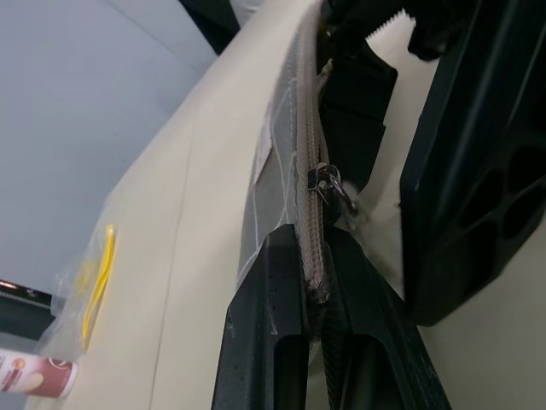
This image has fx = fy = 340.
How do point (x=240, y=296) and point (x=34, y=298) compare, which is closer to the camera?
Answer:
point (x=240, y=296)
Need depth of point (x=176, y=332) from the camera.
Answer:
about 10.6 inches
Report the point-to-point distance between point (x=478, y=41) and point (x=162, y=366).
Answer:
about 11.0 inches
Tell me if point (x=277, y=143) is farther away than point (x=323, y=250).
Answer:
yes
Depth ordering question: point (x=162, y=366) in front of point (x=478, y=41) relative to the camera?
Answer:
no
